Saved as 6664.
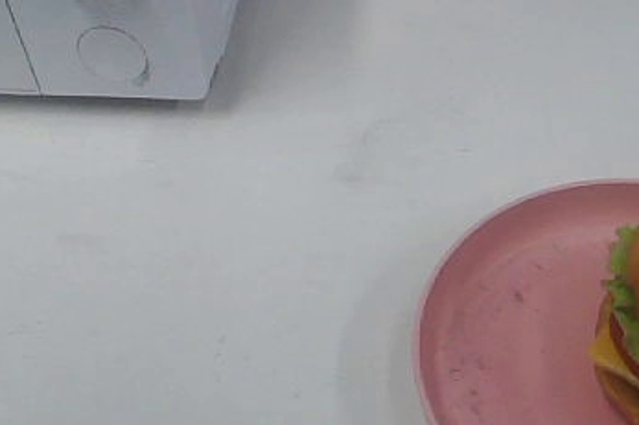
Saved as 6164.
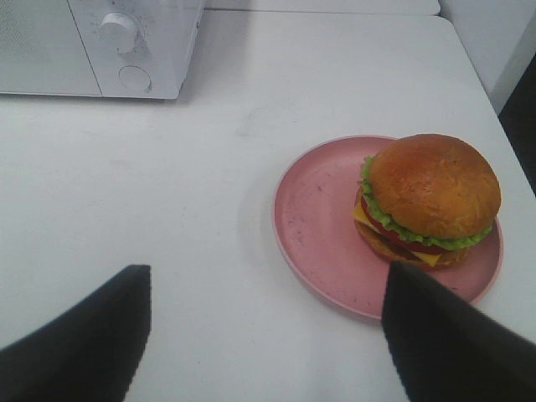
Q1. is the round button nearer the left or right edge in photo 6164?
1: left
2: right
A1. 1

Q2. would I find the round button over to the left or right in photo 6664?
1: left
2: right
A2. 1

